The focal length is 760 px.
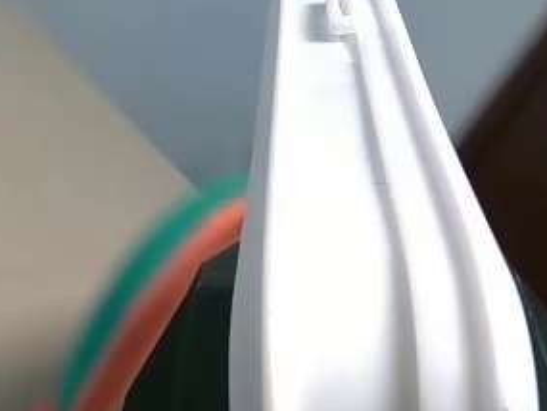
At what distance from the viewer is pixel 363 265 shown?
0.087 meters

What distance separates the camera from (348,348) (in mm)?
80

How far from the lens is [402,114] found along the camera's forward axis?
0.108 meters

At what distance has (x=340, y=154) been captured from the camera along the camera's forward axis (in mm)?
103

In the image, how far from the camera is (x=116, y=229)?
81.7 cm

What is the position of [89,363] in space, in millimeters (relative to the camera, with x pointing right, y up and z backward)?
(-87, -76, -362)

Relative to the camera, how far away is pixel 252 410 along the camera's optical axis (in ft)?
0.251

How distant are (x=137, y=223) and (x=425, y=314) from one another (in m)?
0.802

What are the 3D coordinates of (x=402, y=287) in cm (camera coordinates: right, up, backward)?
(1.4, -0.9, -8.4)

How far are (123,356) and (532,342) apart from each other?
0.966 ft

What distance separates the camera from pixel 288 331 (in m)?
0.081

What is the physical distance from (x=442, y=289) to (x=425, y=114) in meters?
0.032

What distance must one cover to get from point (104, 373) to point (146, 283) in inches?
1.83

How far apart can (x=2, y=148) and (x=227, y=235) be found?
1.713 ft

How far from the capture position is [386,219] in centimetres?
9.2

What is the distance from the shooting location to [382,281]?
85 millimetres

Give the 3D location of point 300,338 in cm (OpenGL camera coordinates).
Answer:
(0.3, -1.4, -8.1)
